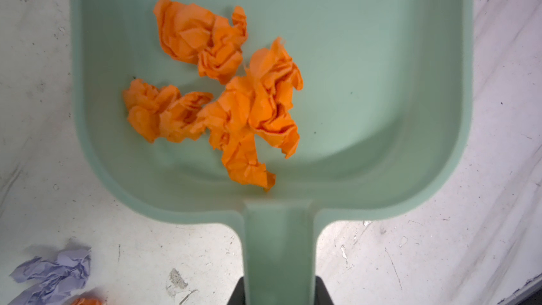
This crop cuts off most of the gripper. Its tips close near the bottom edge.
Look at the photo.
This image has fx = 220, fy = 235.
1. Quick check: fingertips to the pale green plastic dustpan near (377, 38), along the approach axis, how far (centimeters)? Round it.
5 cm.
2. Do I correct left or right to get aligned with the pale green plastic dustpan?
Right.
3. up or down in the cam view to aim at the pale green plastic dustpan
Up.
